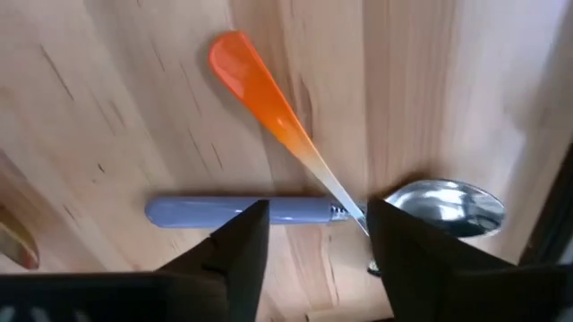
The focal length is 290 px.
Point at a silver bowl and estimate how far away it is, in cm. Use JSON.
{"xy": [444, 207], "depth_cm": 15.0}
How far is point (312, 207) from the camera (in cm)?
14.4
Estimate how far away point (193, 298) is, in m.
0.043
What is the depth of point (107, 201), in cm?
13.8
